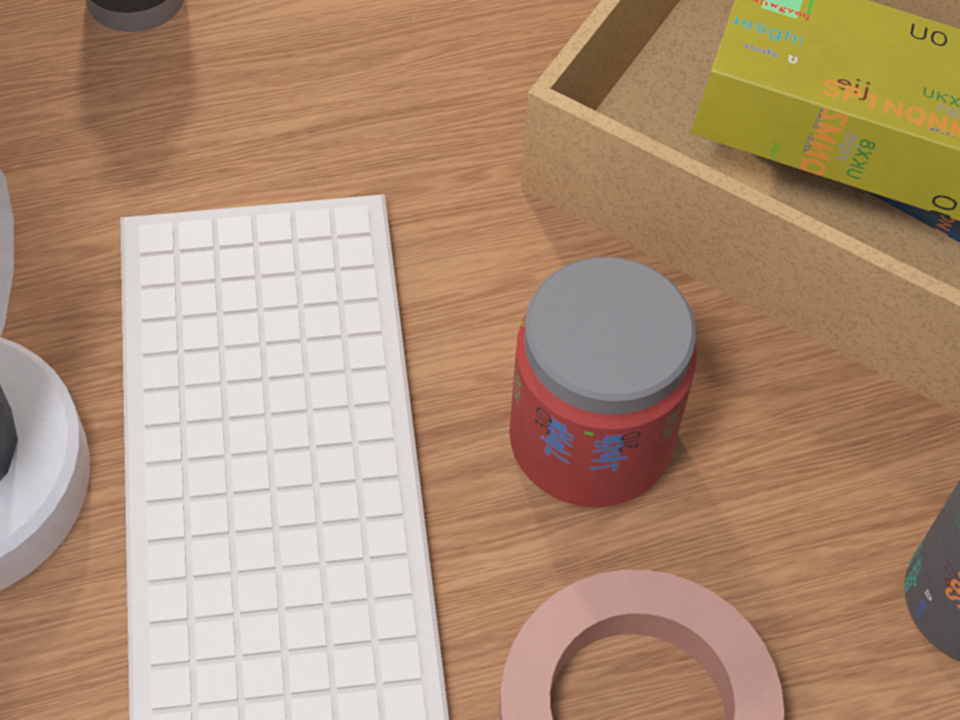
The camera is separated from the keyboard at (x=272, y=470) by 722 mm.
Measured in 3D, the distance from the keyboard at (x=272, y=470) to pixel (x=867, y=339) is 283 mm.
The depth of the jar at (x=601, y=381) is 652 mm.
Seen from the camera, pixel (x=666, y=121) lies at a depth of 845 mm.
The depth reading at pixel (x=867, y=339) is 758 mm.
